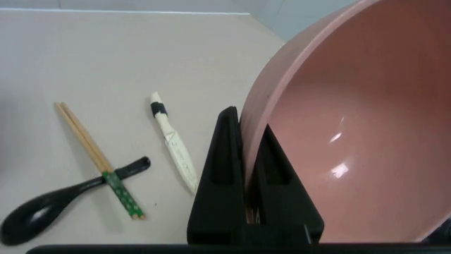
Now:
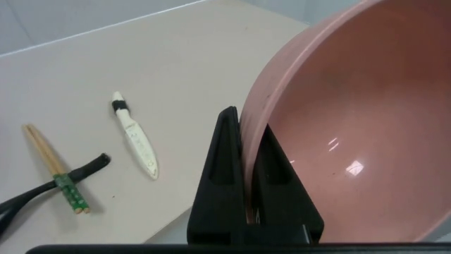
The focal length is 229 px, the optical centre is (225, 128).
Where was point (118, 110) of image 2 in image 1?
[158, 114]
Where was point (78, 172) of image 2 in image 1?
[123, 172]
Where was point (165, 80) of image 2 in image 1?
[197, 89]
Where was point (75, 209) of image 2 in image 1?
[131, 214]
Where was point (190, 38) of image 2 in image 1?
[218, 48]
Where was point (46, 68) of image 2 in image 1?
[73, 39]
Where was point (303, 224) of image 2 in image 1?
on the gripper
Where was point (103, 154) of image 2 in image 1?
[145, 158]
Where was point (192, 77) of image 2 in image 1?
[222, 92]
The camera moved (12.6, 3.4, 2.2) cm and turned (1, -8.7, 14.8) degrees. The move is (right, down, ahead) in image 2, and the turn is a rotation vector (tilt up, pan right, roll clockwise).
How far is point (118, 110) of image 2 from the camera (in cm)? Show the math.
Match in image 1: (158, 114)
Lens distortion: small
Without the rotation = (158, 114) rotated by (-1, 8.7, -14.8) degrees = (193, 131)
Parallax in x = 193 − 118 = 75 px
Pixels from centre = 193 − 225 = -32 px
Depth = (focal length × move right − pixels from centre × move ahead) / parallax = (229 × 12.6 − (-32) × 2.2) / 75 = (2885.4 − (-70.4)) / 75 = 2955.8 / 75 = 39.4 cm
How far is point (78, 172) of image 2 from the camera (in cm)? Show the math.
Match in image 1: (123, 172)
Lens distortion: small
Without the rotation = (123, 172) rotated by (-1, 8.7, -14.8) degrees = (176, 193)
Parallax in x = 176 − 78 = 98 px
Pixels from centre = 176 − 225 = -49 px
Depth = (focal length × move right − pixels from centre × move ahead) / parallax = (229 × 12.6 − (-49) × 2.2) / 98 = (2885.4 − (-107.8)) / 98 = 2993.2 / 98 = 30.5 cm
